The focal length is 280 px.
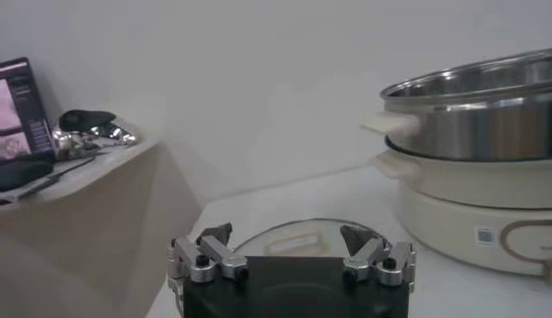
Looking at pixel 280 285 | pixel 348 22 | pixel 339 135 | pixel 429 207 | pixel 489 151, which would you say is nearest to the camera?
pixel 280 285

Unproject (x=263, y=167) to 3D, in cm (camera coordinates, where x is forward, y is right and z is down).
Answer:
(75.0, -3.7, 1.8)

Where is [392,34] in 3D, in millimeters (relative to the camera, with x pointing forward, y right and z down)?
(656, 269, -293)

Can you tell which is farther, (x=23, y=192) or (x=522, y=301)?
(x=23, y=192)

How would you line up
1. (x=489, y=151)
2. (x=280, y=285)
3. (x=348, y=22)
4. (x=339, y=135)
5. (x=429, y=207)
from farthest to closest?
(x=339, y=135) → (x=348, y=22) → (x=429, y=207) → (x=489, y=151) → (x=280, y=285)

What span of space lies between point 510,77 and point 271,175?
52.6 centimetres

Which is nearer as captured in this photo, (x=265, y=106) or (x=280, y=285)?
(x=280, y=285)

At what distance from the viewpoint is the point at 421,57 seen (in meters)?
0.669

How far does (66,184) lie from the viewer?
420mm

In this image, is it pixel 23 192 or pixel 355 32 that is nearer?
pixel 23 192

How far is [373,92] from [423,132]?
1.303 feet

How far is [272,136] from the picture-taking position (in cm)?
72.6

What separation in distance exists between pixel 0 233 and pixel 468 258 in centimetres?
111.8

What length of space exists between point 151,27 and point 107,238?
587mm

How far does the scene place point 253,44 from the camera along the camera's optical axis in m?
0.662

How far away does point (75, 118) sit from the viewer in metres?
0.633

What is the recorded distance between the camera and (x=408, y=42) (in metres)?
0.660

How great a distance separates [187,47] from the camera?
66.4 centimetres

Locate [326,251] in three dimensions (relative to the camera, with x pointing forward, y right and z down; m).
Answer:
(0.464, 0.080, 0.149)

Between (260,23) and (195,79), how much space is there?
203 mm

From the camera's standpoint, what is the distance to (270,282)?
5.82 inches

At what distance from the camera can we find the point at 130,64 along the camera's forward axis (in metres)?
0.674
